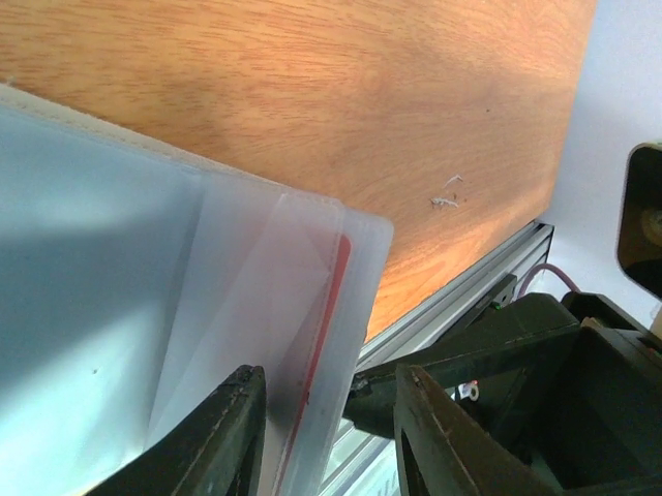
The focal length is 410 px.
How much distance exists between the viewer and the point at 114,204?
104 mm

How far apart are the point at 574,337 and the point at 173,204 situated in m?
0.131

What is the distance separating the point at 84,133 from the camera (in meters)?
0.095

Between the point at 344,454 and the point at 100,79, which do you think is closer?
the point at 100,79

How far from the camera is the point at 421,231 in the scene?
0.257 m

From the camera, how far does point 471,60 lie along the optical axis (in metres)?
0.251

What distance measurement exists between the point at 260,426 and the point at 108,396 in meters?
0.056

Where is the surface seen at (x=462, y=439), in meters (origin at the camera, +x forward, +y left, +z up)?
(0.061, -0.021, -0.030)

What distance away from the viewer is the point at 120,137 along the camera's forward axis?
103 mm

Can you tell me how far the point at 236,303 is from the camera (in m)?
0.116

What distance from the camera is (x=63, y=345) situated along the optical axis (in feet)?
0.340

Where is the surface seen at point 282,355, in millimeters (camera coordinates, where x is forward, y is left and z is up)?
(102, 11, -28)

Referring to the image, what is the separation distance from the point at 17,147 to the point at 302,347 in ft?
0.251

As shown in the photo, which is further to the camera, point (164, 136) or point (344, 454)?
point (344, 454)

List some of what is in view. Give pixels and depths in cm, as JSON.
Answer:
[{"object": "credit card", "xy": [329, 311], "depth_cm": 9.7}]

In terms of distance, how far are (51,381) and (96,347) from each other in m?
0.013

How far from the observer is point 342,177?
17.9 centimetres

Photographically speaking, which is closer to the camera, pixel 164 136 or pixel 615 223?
pixel 164 136
